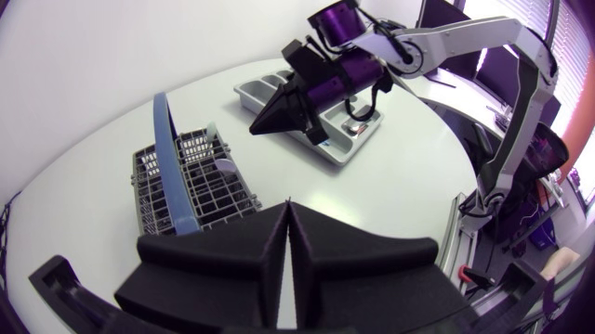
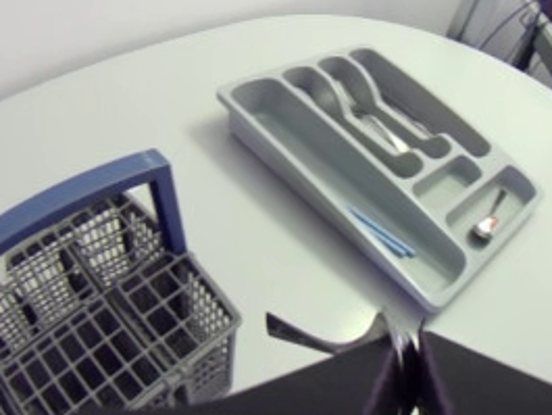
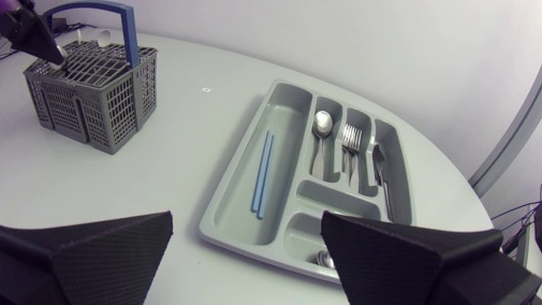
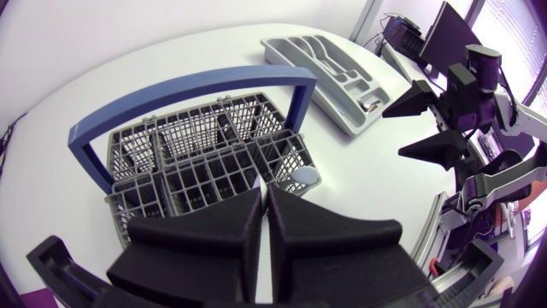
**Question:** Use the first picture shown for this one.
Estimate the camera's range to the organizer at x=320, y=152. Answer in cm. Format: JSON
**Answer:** {"value_cm": 47.1}

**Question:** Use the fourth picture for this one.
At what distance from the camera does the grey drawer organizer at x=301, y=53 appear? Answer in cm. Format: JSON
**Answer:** {"value_cm": 50.1}

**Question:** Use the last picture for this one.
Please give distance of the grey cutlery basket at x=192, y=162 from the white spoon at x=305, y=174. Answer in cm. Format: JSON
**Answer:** {"value_cm": 11.1}

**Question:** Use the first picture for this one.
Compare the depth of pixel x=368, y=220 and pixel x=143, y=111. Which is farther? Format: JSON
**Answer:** {"value": "pixel x=143, y=111"}

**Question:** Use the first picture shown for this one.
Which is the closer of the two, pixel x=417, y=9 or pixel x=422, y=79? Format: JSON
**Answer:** {"value": "pixel x=422, y=79"}

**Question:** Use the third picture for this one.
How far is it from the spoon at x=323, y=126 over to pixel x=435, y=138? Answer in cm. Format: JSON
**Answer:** {"value_cm": 53.9}

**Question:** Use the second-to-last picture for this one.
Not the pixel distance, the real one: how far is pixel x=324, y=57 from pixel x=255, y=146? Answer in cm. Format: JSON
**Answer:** {"value_cm": 41.9}

